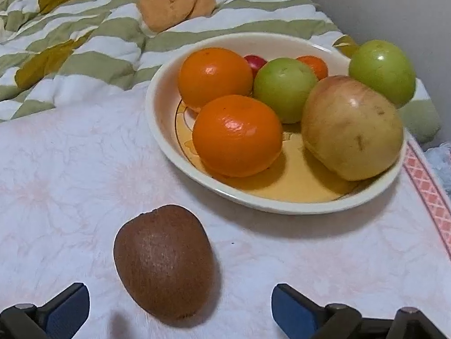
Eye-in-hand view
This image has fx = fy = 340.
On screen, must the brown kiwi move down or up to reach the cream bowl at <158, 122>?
up

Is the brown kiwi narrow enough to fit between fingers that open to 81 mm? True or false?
True

